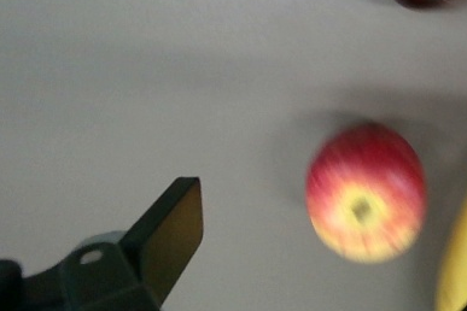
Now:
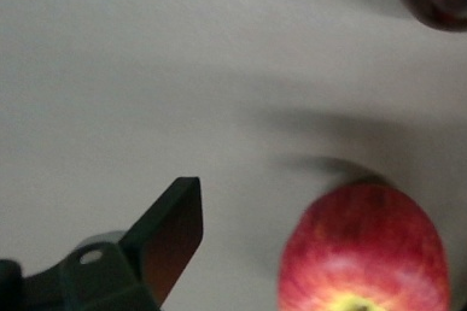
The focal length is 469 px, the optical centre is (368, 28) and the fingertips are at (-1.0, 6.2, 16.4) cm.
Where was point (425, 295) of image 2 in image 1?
[409, 192]
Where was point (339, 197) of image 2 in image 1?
[346, 132]
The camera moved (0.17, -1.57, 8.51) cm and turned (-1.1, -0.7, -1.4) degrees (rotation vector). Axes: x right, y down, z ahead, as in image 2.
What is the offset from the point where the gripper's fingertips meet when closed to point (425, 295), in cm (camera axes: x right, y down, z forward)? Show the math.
In image 1: (409, 192)
Lens distortion: small
Corrected for the turn = (409, 192) rotated by (1.1, 0.7, 1.4) degrees = (411, 183)
Disparity in y = 183 − 295 = -112 px
Pixels from centre = 183 − 28 = 155 px
Depth = (focal length × move down − pixels from centre × move ahead) ÷ disparity = (469 × (-1.57) − 155 × 8.51) ÷ (-112) = (-736.33 − 1319.05) ÷ (-112) = -2055.38 ÷ (-112) = 18.4 cm
Right of the camera = (x − centre x) × depth ÷ focal length = (425 − 368) × 18.4 ÷ 469 = 2.2 cm
Down from the camera = (y − centre y) × depth ÷ focal length = (295 − 28) × 18.4 ÷ 469 = 10.5 cm
From the fingertips = (right, down, depth) − fingertips = (2.2, 10.5, 18.4) − (-1.0, 6.2, 16.4) = (3.2, 4.3, 2.0) cm
Would closing now pinch that exact spot? no
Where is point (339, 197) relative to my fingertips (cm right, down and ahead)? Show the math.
In image 1: (346, 132)
Lens distortion: small
Corrected for the turn = (346, 132) rotated by (1.1, 0.7, 1.4) degrees = (349, 122)
Disparity in y = 122 − 197 = -75 px
Pixels from centre = 122 − 28 = 94 px
Depth = (focal length × move down − pixels from centre × move ahead) ÷ disparity = (469 × (-1.57) − 94 × 8.51) ÷ (-75) = (-736.33 − 799.94) ÷ (-75) = -1536.27 ÷ (-75) = 20.5 cm
Right of the camera = (x − centre x) × depth ÷ focal length = (339 − 368) × 20.5 ÷ 469 = -1.3 cm
Down from the camera = (y − centre y) × depth ÷ focal length = (197 − 28) × 20.5 ÷ 469 = 7.4 cm
From the fingertips = (right, down, depth) − fingertips = (-1.3, 7.4, 20.5) − (-1.0, 6.2, 16.4) = (-0.3, 1.2, 4.1) cm
Would closing now pinch that exact spot? no
